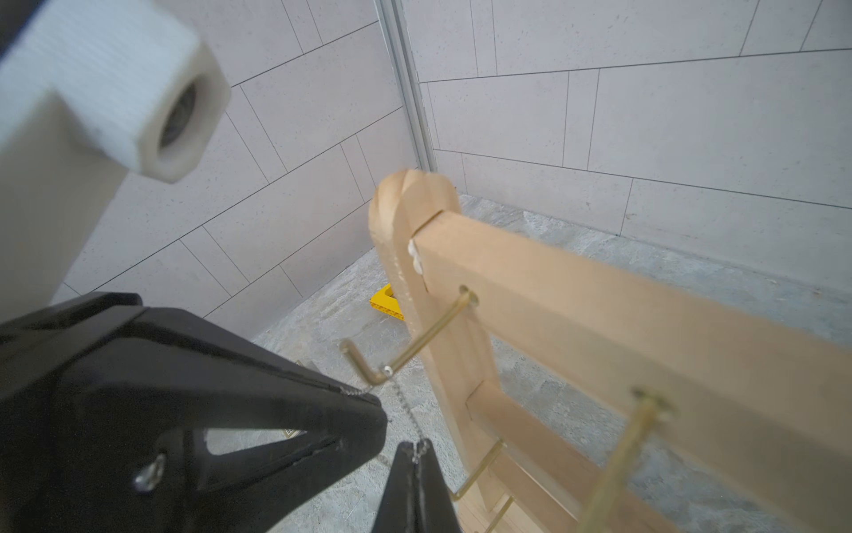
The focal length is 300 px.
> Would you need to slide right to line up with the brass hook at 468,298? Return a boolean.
true
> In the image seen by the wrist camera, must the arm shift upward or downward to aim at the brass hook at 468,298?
up
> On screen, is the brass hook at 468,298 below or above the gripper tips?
above
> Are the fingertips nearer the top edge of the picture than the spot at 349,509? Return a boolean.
true
